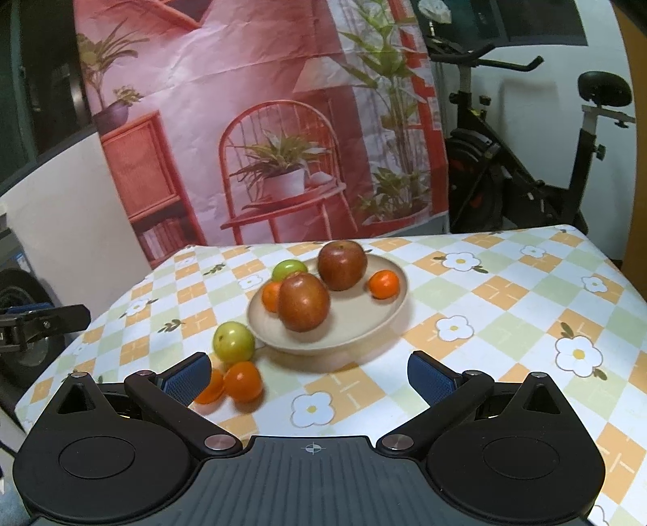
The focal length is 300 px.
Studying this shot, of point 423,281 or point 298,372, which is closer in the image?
point 298,372

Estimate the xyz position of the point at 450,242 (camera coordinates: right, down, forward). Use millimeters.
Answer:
(224, -65, 443)

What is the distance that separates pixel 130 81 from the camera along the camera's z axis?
2.092 ft

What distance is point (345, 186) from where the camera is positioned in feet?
3.433

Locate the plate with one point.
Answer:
[364,324]

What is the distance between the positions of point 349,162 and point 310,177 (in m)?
0.161

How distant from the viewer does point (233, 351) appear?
0.296m

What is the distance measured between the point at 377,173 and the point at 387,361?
3.111 feet

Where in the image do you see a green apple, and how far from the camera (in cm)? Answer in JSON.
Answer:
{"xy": [233, 342], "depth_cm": 29.7}

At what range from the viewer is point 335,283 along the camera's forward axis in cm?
37.2

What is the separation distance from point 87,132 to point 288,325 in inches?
48.72

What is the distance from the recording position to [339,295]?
381 millimetres

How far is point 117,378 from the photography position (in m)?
0.337

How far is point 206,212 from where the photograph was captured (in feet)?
2.980

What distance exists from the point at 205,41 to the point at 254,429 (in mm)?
1011

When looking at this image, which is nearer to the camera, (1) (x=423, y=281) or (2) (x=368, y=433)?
(2) (x=368, y=433)

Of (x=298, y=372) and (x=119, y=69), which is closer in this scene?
(x=298, y=372)

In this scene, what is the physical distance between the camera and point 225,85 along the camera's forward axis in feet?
2.490

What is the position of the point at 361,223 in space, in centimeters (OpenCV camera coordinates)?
(19.8, -22.9, 113.2)
